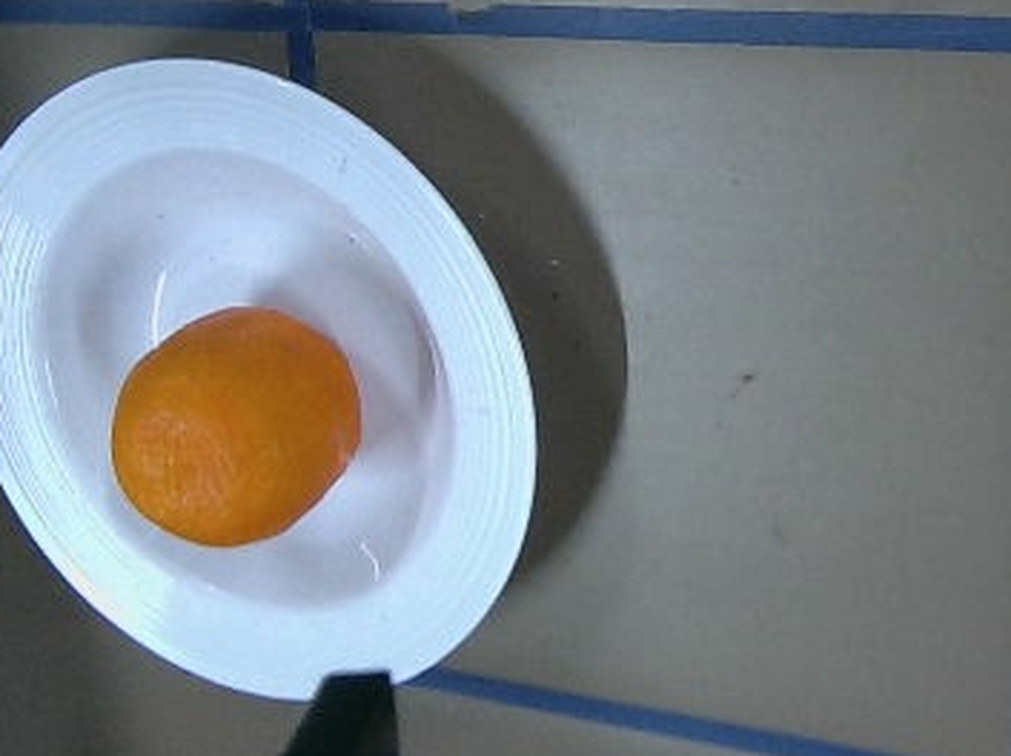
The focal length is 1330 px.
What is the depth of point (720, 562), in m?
0.44
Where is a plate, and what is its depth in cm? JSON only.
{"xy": [170, 193], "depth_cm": 44.2}
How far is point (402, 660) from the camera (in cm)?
44.4
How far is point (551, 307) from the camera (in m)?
0.43
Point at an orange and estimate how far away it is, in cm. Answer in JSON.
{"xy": [236, 428], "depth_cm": 39.6}
